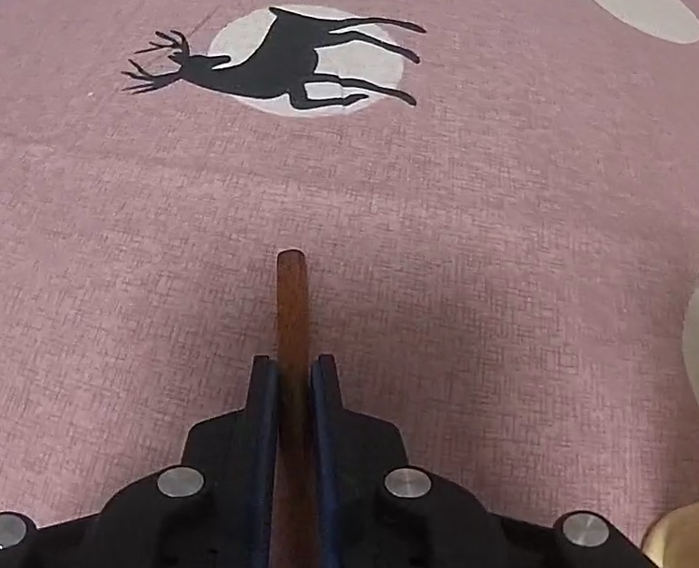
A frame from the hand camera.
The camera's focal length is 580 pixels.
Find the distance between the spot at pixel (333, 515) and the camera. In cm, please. 7.9 centimeters
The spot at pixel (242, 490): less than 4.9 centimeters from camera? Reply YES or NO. NO
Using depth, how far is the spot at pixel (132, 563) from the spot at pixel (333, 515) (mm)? 29 millimeters
